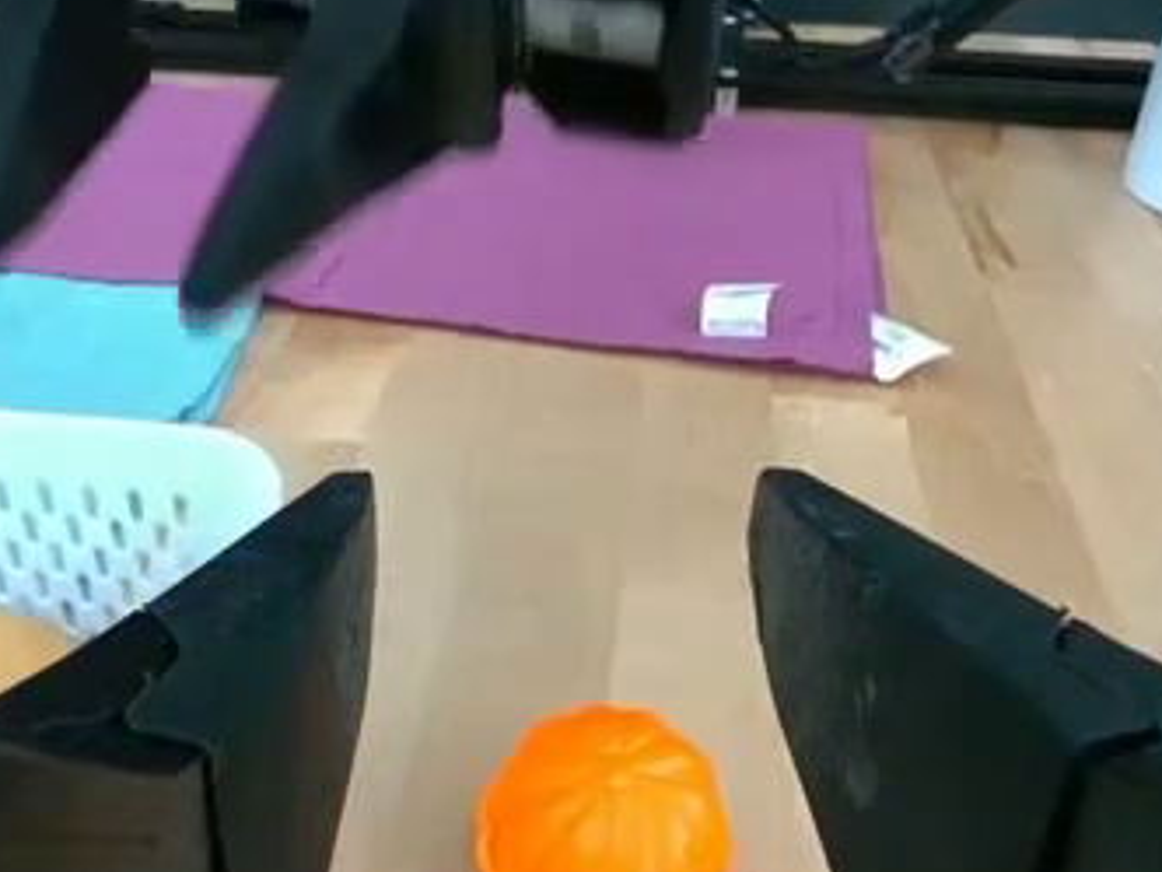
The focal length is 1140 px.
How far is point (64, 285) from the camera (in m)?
0.487
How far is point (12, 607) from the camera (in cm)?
28.2
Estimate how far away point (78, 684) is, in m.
0.065
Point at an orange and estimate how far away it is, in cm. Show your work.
Pixel: (607, 821)
Opposite edges: (477, 826), (729, 826)
Size in the image = 729 - 477 = 252 px
True size: about 5.3 cm
Depth = focal length * true size / size in the image = 1140 * 5.3 / 252 = 24.0 cm
